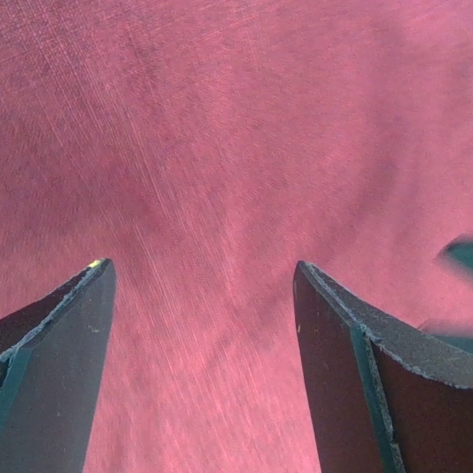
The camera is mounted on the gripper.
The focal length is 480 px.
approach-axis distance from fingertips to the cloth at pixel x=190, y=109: 0.070 metres
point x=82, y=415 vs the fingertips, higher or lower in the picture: lower
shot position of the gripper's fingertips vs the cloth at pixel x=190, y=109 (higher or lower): lower
